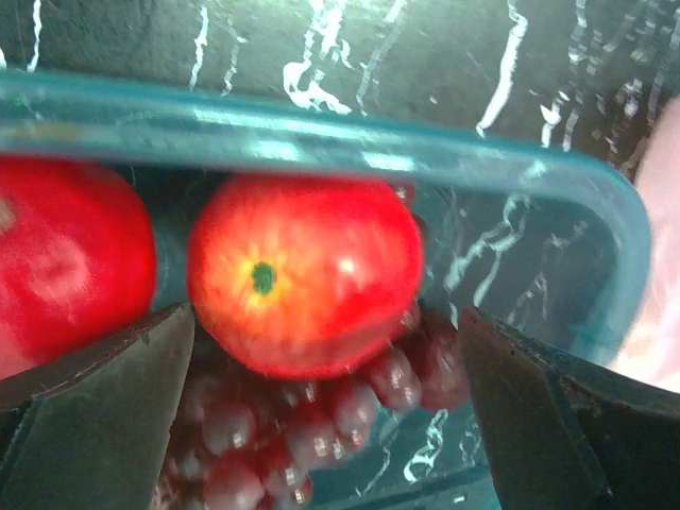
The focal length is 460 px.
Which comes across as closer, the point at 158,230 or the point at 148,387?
the point at 148,387

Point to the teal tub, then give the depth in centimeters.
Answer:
[568, 181], 13.8 centimeters

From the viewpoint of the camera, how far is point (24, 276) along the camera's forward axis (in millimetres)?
104

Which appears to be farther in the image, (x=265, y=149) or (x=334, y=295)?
(x=334, y=295)

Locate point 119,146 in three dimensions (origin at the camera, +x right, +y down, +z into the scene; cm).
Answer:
(-4.2, -2.1, 8.7)

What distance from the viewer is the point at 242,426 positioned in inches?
6.57

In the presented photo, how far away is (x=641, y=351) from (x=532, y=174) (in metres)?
0.120

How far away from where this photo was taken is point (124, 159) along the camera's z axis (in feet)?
0.293

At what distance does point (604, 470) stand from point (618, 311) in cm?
13.6

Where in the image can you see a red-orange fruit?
[306, 271]

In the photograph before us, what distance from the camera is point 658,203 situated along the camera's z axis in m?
0.224

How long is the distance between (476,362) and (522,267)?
167mm

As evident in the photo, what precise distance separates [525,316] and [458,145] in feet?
0.720

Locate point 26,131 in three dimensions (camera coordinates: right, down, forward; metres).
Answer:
(-0.057, -0.022, 0.082)

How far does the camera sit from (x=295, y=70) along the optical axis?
0.568 feet

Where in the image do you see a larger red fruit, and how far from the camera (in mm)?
[5,256], 101 mm

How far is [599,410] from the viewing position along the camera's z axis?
0.237 ft

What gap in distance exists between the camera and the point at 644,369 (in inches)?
7.70

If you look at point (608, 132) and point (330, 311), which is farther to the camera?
point (608, 132)

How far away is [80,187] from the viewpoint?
11.6 centimetres
